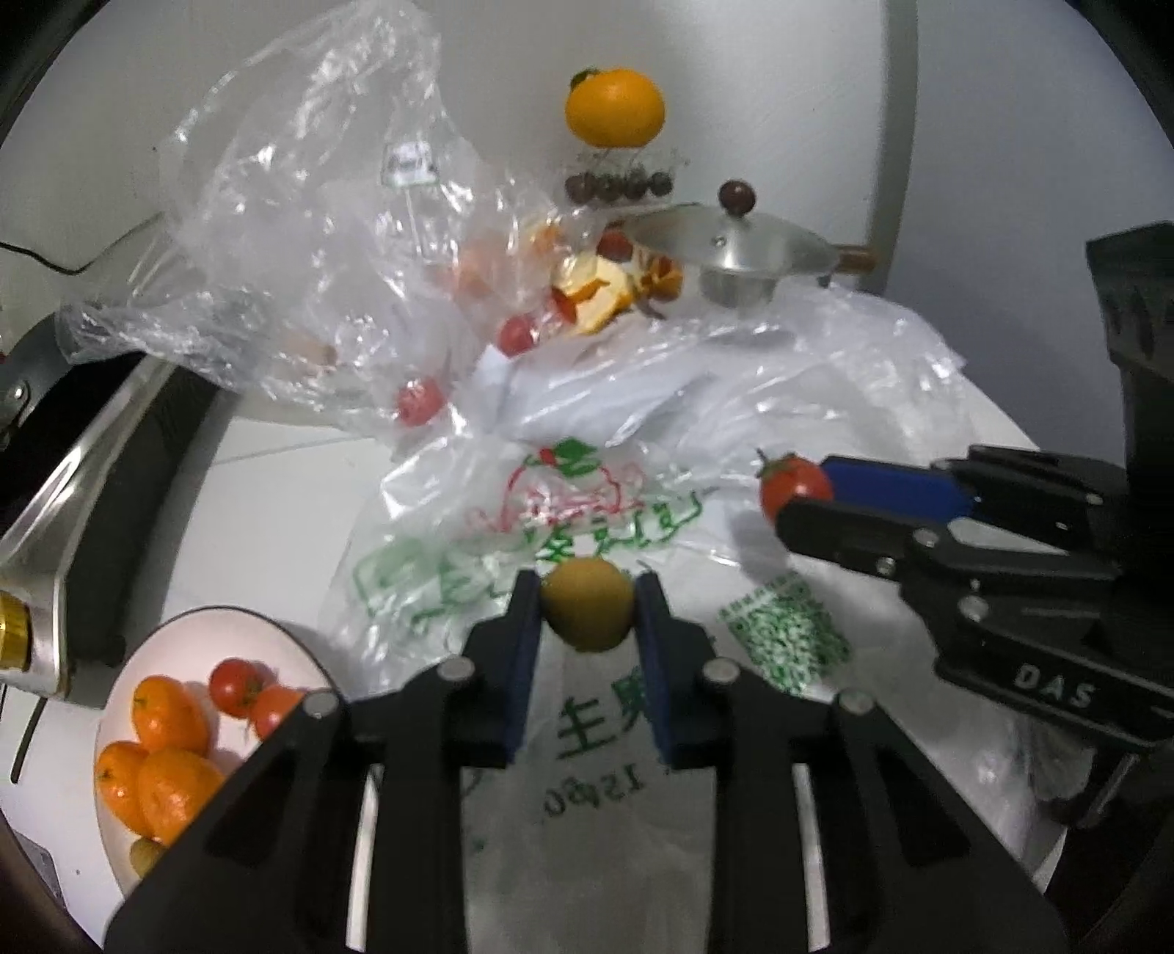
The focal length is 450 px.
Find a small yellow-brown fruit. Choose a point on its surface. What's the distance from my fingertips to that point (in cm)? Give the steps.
Where the fingertips would meet: at (583, 591), depth ≈ 13.1 cm
Small yellow-brown fruit: at (588, 597), depth ≈ 10.7 cm
Ahead = object depth - fingertip depth = 10.7 - 13.1 = -2.4 cm
Right of the fingertips ≈ 0.1 cm
Down from the fingertips ≈ -0.4 cm
Straight-line distance = sqrt(ahead^2 + right^2 + down^2) = sqrt((-2.4)^2 + 0.1^2 + (-0.4)^2) = 2.4 cm
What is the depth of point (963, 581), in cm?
7.1
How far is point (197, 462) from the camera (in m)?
0.253
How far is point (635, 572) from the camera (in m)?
0.183
